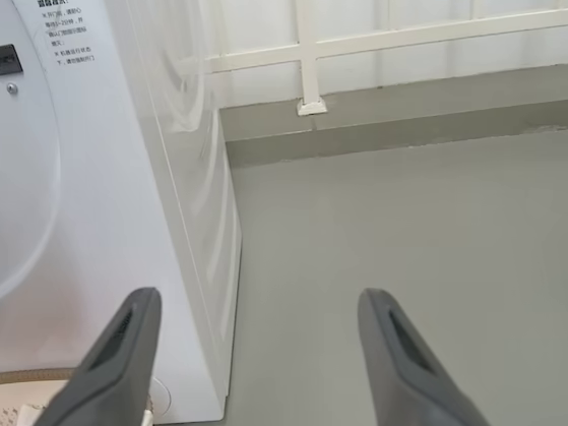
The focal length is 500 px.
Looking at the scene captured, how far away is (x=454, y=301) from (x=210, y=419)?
411 mm

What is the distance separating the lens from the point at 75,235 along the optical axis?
44.5 cm

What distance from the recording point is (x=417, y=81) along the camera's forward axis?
146.2 centimetres

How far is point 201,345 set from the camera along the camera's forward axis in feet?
1.720

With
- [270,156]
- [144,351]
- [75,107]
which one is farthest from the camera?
[270,156]

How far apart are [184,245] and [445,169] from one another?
81.4 cm

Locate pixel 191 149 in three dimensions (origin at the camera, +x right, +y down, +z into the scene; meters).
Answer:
(-0.108, -0.071, 0.580)

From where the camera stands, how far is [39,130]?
16.23 inches

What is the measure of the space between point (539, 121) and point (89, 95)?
3.740 feet

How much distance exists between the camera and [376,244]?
93.1 centimetres

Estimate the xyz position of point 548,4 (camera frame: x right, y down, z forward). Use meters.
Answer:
(0.641, -0.504, 1.314)

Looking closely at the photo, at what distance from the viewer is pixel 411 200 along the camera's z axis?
1057 millimetres

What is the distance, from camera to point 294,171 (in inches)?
49.00

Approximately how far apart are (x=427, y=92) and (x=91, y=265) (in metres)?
1.135

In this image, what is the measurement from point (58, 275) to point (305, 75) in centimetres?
96.9

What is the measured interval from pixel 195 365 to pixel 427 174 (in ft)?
2.538

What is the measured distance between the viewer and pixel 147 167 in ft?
1.369

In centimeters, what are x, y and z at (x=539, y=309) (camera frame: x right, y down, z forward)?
(36.5, 14.1, 73.4)

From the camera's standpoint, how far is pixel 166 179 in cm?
45.4

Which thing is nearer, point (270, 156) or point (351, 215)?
point (351, 215)

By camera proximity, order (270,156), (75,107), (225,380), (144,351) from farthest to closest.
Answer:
(270,156), (225,380), (75,107), (144,351)

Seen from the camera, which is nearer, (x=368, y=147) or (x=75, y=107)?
(x=75, y=107)
